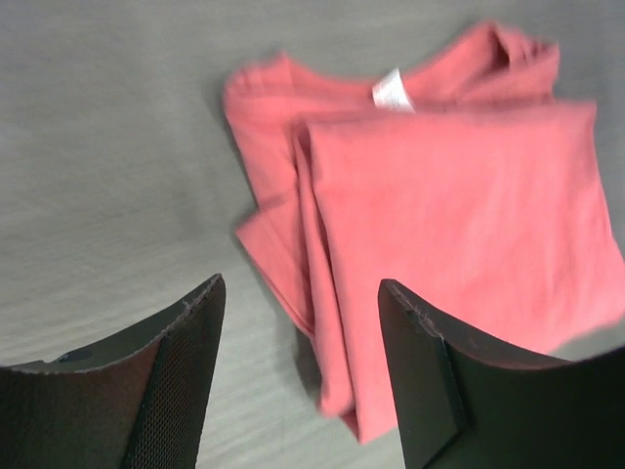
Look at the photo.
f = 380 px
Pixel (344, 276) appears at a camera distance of 213 mm.
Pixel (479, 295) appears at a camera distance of 240 mm.
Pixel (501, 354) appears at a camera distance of 74 mm.
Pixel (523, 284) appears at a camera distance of 249 mm.
